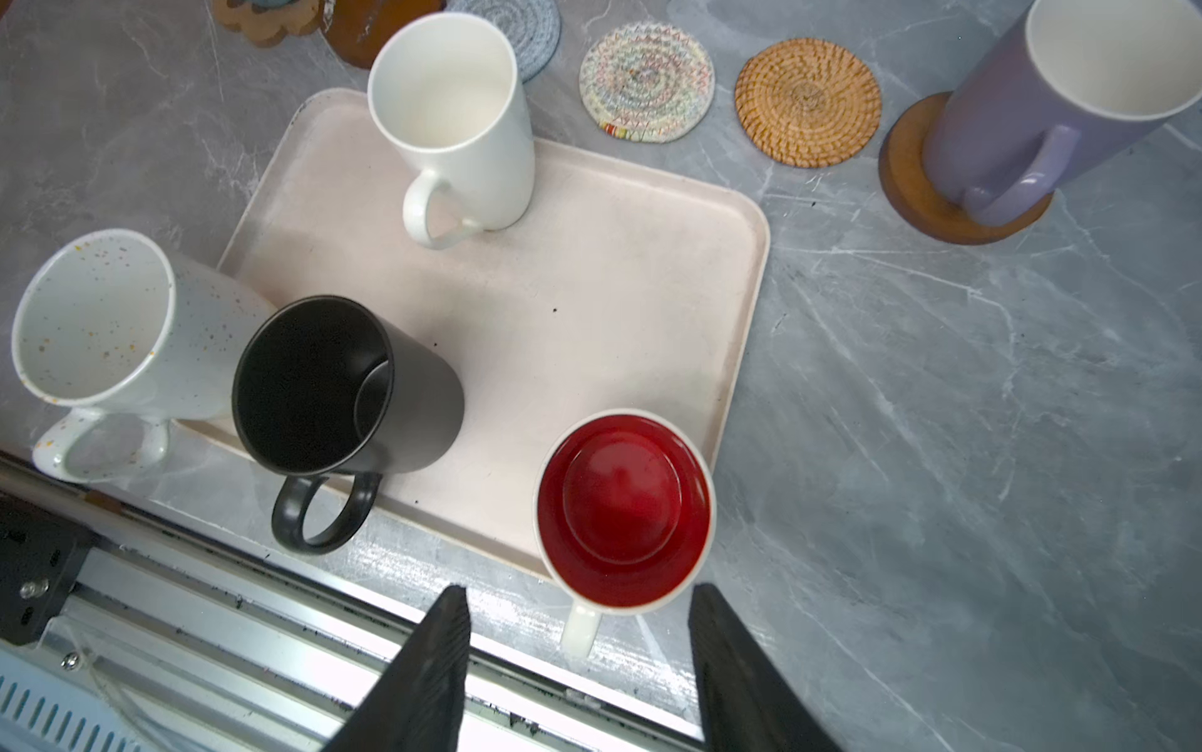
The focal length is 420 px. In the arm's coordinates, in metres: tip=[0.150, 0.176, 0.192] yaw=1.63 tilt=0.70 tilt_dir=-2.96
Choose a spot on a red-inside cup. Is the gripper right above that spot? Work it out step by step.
Red-inside cup: pixel (623, 518)
Where the gripper would land: (610, 517)
Gap right in the picture: about 0.009 m
Gap up in the picture: about -0.001 m
Picture right, in the arm's axes = (cos(yaw), sin(yaw)) = (cos(1.63), sin(1.63)) = (-0.059, 0.998)
Picture up, in the arm's axes = (-sin(yaw), cos(yaw)) = (-0.998, -0.059)
Move = gap right * picture right + gap up * picture up = 0.009 * (-0.059, 0.998) + (-0.001) * (-0.998, -0.059) = (0.000, 0.009) m
New position = tip + move = (0.150, 0.176) + (0.000, 0.009) = (0.150, 0.185) m
Length of the move = sqrt(0.000^2 + 0.009^2) = 0.009 m
Lined up (within 0.02 m)? 0.009 < 0.02, so yes
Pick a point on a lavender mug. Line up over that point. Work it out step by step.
Lavender mug: pixel (1045, 116)
Where the gripper would land: (610, 517)
Gap right in the picture: about 0.230 m
Gap up in the picture: about 0.191 m
Picture right, in the arm's axes = (cos(yaw), sin(yaw)) = (cos(1.63), sin(1.63)) = (-0.059, 0.998)
Picture up, in the arm's axes = (-sin(yaw), cos(yaw)) = (-0.998, -0.059)
Move = gap right * picture right + gap up * picture up = 0.230 * (-0.059, 0.998) + 0.191 * (-0.998, -0.059) = (-0.204, 0.218) m
New position = tip + move = (0.150, 0.176) + (-0.204, 0.218) = (-0.054, 0.394) m
Length of the move = sqrt((-0.204)^2 + 0.218^2) = 0.299 m
Lined up to begin with (within 0.02 m)? 0.299 >= 0.02, so no
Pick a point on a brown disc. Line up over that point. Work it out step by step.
Brown disc: pixel (807, 92)
Where the gripper would land: (610, 517)
Gap right in the picture: about 0.156 m
Gap up in the picture: about 0.288 m
Picture right, in the arm's axes = (cos(yaw), sin(yaw)) = (cos(1.63), sin(1.63)) = (-0.059, 0.998)
Picture up, in the arm's axes = (-sin(yaw), cos(yaw)) = (-0.998, -0.059)
Move = gap right * picture right + gap up * picture up = 0.156 * (-0.059, 0.998) + 0.288 * (-0.998, -0.059) = (-0.297, 0.139) m
New position = tip + move = (0.150, 0.176) + (-0.297, 0.139) = (-0.147, 0.315) m
Length of the move = sqrt((-0.297)^2 + 0.139^2) = 0.328 m
Lined up to begin with (within 0.02 m)? 0.328 >= 0.02, so no
